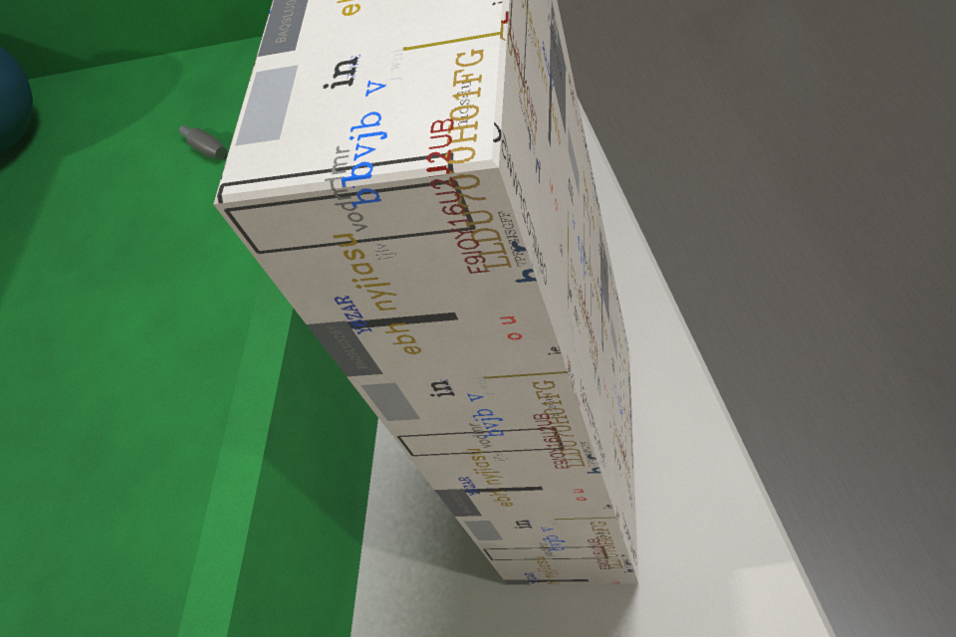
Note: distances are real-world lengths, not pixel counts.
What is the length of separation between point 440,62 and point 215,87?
1.184 feet

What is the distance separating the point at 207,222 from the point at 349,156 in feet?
0.976

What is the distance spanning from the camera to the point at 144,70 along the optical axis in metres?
0.473

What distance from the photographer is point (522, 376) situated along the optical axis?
156mm

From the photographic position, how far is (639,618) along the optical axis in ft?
0.843

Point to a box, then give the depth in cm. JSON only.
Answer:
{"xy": [451, 260], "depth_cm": 12.7}

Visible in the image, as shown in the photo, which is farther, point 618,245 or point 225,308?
point 225,308

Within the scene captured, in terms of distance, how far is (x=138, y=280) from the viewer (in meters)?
0.385

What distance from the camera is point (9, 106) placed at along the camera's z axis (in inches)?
17.03

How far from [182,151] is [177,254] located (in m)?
0.067

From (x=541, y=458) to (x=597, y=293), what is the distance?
49 millimetres

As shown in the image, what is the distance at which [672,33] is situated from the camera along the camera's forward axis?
1702mm

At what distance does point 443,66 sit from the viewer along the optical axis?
122 mm

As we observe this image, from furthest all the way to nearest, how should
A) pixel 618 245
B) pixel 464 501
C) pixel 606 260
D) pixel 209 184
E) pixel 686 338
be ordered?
pixel 209 184
pixel 618 245
pixel 686 338
pixel 606 260
pixel 464 501

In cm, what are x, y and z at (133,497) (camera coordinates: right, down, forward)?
(-12.9, 6.7, 32.2)

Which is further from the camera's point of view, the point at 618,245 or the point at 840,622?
the point at 840,622

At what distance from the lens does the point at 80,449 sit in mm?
341

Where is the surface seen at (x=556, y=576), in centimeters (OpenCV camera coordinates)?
(2.4, 7.8, 26.1)
